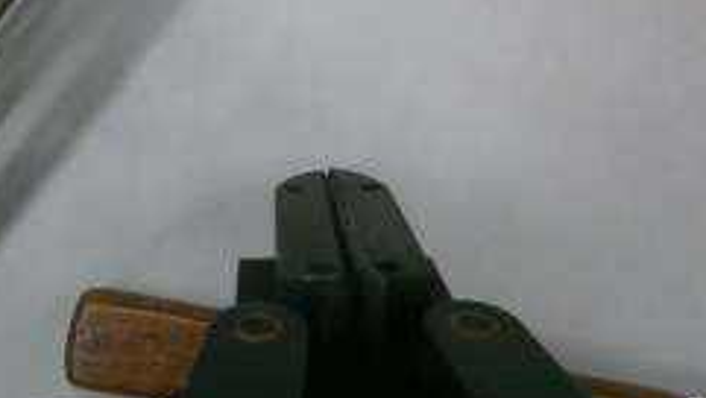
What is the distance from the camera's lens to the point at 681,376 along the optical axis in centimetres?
11.7

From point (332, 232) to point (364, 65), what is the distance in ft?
0.145

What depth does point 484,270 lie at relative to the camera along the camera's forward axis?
115 mm

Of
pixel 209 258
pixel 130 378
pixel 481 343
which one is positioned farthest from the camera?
pixel 209 258

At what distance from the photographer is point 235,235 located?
0.111m

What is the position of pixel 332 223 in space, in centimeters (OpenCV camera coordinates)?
(-0.3, 0.3, 8.6)

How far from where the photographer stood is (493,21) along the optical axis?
4.72 inches

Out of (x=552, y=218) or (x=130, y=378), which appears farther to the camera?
(x=552, y=218)

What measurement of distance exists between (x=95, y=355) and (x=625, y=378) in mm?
89

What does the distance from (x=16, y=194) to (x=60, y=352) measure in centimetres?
2.9

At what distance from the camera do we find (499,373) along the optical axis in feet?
0.211

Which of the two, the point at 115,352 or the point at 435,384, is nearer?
the point at 435,384

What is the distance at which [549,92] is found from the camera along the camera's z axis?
120 millimetres

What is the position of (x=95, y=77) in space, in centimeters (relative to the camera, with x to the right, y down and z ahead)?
(-4.7, -2.2, 11.1)

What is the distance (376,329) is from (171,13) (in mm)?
73

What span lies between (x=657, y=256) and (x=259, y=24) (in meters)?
0.082

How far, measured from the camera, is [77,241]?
0.355 ft

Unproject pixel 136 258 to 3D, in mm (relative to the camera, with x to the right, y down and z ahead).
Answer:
(-38, 11, 109)

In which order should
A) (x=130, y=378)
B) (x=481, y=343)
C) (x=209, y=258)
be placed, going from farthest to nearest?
(x=209, y=258) → (x=130, y=378) → (x=481, y=343)

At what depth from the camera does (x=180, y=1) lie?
0.114 metres

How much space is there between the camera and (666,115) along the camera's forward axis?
0.398ft

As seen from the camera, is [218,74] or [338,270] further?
[218,74]
